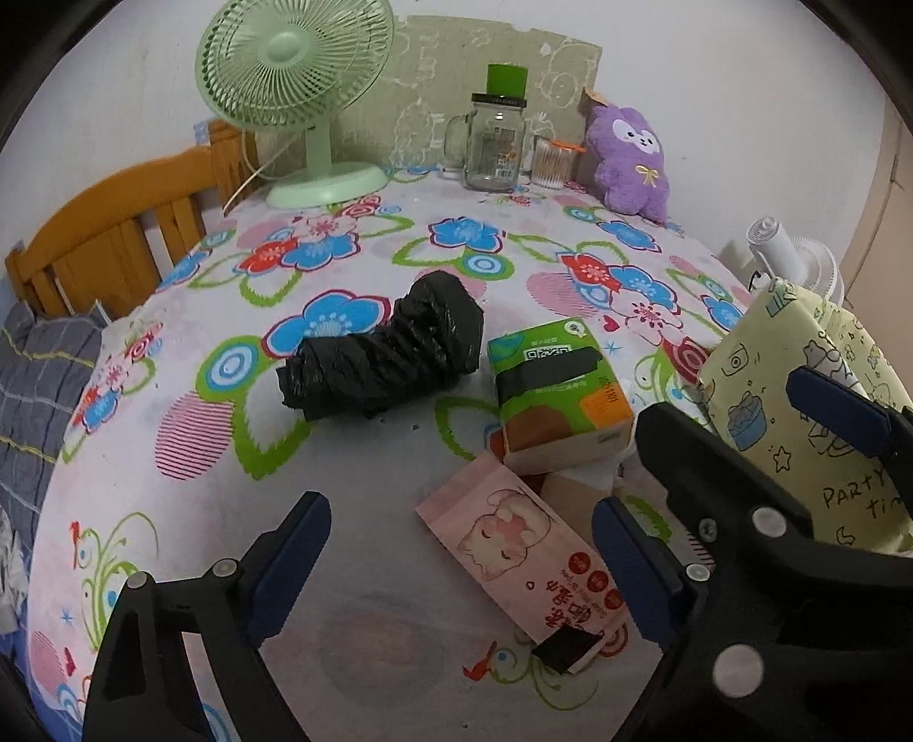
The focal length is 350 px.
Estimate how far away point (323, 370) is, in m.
0.147
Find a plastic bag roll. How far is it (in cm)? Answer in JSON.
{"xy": [388, 354], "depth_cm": 16.2}
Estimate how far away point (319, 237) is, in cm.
29.7
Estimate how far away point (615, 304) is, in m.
0.257
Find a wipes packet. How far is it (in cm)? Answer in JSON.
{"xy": [529, 564], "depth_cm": 11.9}
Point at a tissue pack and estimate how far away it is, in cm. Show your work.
Pixel: (557, 394)
Edge pixels: (498, 411), (617, 380)
Span in pixels = √((617 - 498)² + (411 - 380)²) = 123 px
Real span ≈ 5.4 cm
Depth = focal length × real span / span in pixels = 350 × 5.4 / 123 = 15.4 cm
